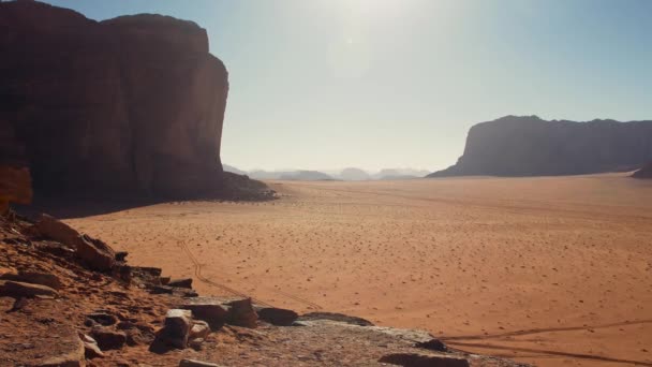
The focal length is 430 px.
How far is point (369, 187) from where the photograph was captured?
210ft

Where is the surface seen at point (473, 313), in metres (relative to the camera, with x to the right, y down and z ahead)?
(3.07, 2.71, 8.99)

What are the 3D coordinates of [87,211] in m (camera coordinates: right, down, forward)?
(-12.23, 1.46, 22.12)

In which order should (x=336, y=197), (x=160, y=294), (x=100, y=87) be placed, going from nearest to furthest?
(x=160, y=294), (x=100, y=87), (x=336, y=197)

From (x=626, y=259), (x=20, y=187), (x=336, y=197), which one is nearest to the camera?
(x=20, y=187)

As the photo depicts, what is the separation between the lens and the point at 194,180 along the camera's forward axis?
30.4m

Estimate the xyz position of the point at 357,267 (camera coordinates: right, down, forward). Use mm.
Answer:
(924, 2458, 12609)

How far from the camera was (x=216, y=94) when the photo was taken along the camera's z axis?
108 feet

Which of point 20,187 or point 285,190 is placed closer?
point 20,187

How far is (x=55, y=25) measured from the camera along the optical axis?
2620 centimetres

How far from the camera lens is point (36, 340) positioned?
143 inches

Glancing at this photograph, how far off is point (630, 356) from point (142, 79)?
2944 centimetres

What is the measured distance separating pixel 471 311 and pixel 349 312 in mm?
2625

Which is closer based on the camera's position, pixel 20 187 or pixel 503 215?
pixel 20 187

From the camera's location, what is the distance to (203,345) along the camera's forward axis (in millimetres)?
4547

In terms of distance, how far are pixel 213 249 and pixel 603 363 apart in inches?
439

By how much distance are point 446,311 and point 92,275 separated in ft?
22.1

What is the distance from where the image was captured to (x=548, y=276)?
40.3ft

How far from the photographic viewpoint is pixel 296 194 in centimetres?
3912

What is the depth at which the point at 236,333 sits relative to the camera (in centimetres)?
512

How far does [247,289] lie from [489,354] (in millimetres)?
5518

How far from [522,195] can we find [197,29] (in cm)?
3693

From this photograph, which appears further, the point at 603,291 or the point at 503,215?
the point at 503,215
